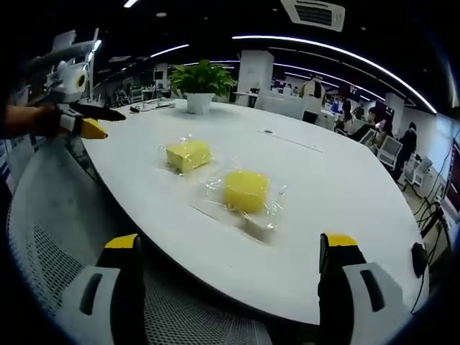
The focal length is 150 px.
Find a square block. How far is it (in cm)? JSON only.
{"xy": [187, 154], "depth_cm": 31.3}
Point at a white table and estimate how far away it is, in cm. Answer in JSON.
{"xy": [338, 187], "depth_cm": 32.5}
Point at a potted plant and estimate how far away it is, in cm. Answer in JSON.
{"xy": [200, 83], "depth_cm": 70.0}
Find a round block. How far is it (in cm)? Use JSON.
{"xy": [246, 189], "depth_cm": 24.1}
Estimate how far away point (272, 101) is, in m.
1.205
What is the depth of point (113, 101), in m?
4.149
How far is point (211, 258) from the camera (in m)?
0.170
